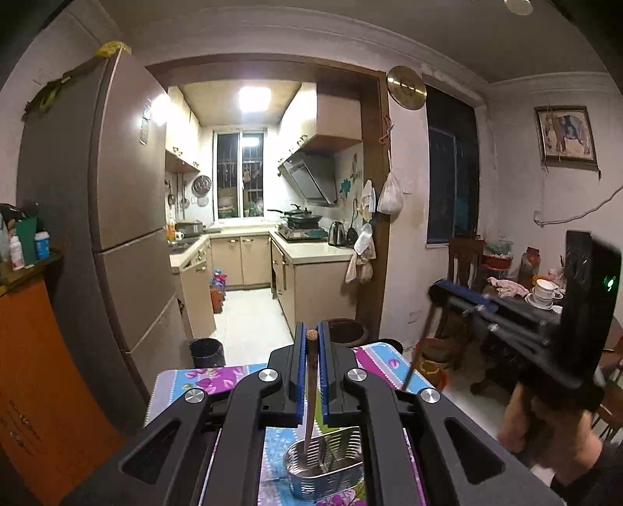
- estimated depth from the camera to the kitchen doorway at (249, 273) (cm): 312
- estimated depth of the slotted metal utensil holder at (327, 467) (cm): 34
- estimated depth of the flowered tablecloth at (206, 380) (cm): 59
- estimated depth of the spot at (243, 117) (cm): 267
